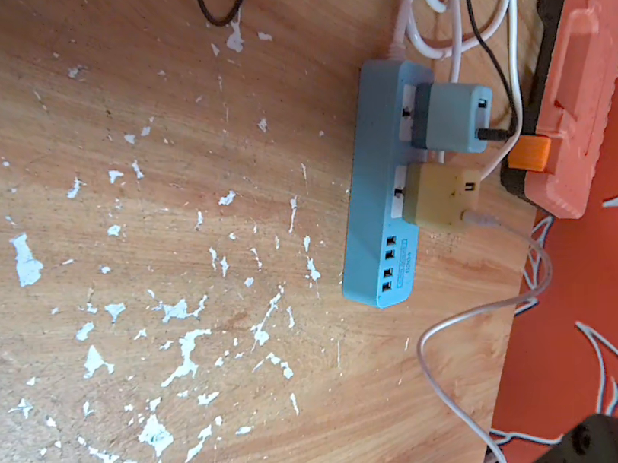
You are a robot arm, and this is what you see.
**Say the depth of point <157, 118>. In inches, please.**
Somewhere near 9.6 in.

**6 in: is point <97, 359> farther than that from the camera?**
yes

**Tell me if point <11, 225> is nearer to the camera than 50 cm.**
yes

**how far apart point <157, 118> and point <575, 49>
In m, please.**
Around 0.493 m, point to point.

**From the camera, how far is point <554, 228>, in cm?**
About 74.5 cm from the camera.

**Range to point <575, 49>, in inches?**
I'd estimate 21.7 in.

